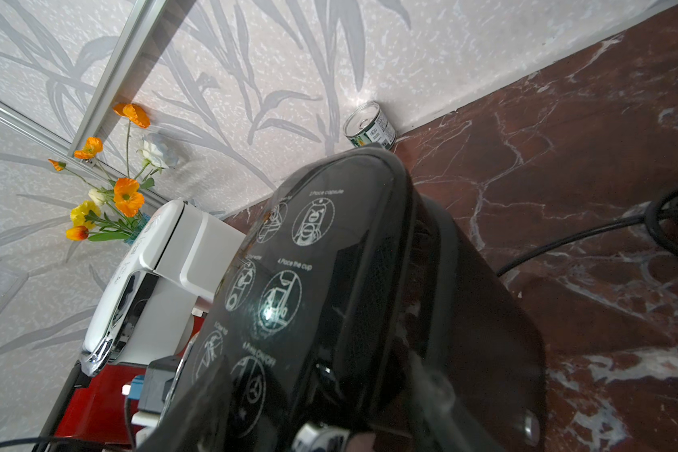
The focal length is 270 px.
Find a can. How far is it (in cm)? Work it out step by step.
Location: (369, 128)
Edge pixels: (351, 142), (387, 119)
Apparent size = √((387 − 351)² + (142 − 119)²) = 43 px
Real size ≈ 6.9 cm
Distance = focal length × real size / apparent size = 270 × 6.9 / 43 = 43.3 cm
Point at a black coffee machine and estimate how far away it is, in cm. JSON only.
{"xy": [363, 306], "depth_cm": 8.9}
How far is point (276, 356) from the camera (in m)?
0.09
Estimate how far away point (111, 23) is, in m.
0.46
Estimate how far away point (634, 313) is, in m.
0.20
